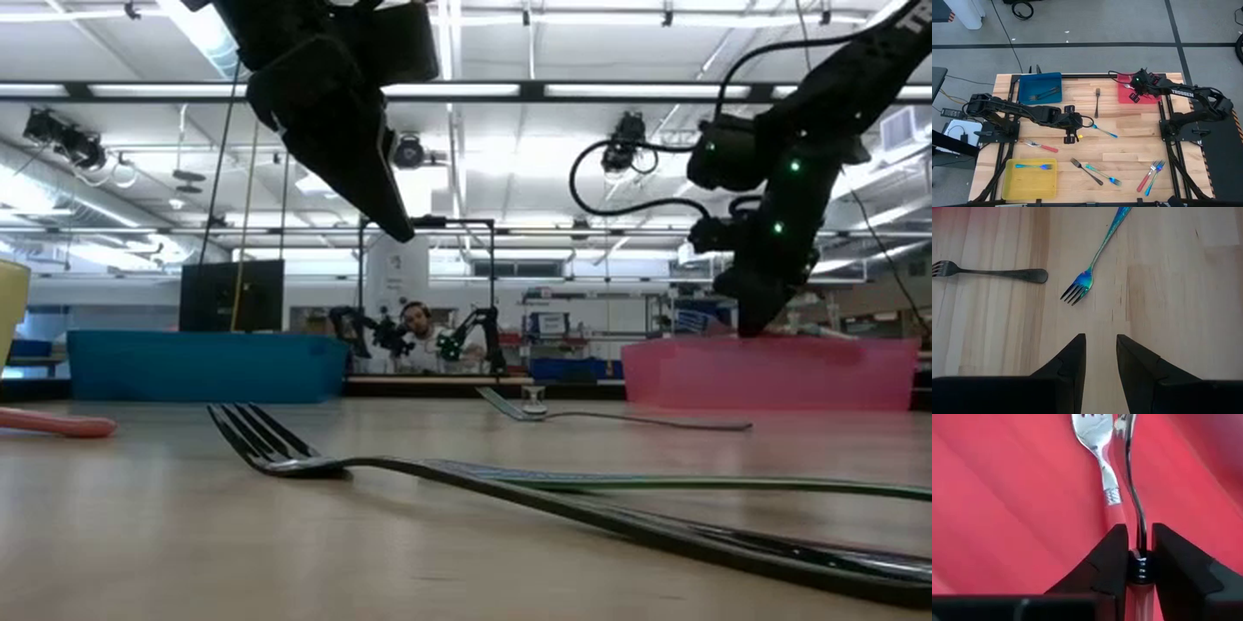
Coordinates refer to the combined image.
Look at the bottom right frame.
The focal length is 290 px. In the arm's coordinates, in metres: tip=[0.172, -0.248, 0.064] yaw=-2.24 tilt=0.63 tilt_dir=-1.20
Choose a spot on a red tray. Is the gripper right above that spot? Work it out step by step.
Red tray: at (967, 483)
Spot straight below the gripper: (1093, 534)
Offset right in the picture ≈ -0.070 m
Offset up in the picture ≈ 0.027 m
Picture right, in the arm's axes = (cos(yaw), sin(yaw)) = (cos(-2.24), sin(-2.24)) = (-0.620, -0.784)
Picture up, in the arm's axes = (-sin(yaw), cos(yaw)) = (0.784, -0.620)
Move = offset right * picture right + offset up * picture up = -0.070 * (-0.620, -0.784) + 0.027 * (0.784, -0.620) = (0.065, 0.038) m
Goal = tip + move = (0.172, -0.248) + (0.065, 0.038) = (0.237, -0.210) m
Distance to move = sqrt(0.065^2 + 0.038^2) = 0.075 m
Lined up (within 0.02 m)? 0.075 >= 0.02, so no
